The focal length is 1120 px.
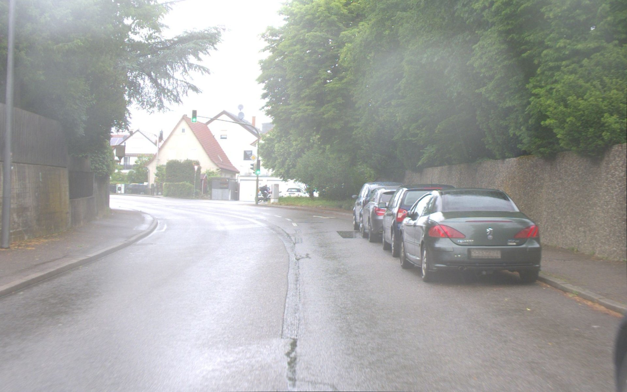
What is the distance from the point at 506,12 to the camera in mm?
25498

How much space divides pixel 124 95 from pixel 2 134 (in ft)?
41.0

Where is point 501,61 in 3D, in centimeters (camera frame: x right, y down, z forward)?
(453, -309, 2669)

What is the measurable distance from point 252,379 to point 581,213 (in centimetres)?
1675

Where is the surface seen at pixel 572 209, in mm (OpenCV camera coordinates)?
(5815, 388, 24880)

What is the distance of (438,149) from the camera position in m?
42.9

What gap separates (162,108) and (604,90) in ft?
113

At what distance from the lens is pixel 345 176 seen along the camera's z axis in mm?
74942

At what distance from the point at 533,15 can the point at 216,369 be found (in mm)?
17512

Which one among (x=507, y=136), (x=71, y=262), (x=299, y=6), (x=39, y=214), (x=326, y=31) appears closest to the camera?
(x=71, y=262)

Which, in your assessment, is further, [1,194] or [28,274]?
[1,194]

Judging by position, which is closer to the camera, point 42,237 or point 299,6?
point 42,237

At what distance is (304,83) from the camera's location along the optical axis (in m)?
62.4

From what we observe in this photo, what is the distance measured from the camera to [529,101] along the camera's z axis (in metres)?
25.7

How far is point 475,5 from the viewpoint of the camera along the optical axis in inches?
1221

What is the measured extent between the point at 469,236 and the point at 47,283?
6185 millimetres

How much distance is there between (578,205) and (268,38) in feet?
147

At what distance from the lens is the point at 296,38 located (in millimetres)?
65758

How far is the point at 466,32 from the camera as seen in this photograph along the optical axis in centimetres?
3718

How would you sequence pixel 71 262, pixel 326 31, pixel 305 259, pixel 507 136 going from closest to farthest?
pixel 71 262 → pixel 305 259 → pixel 507 136 → pixel 326 31

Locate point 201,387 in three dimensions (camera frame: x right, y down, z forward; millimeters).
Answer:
(-826, 1464, 8423)

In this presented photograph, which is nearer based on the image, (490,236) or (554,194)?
(490,236)

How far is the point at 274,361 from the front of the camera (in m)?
9.50
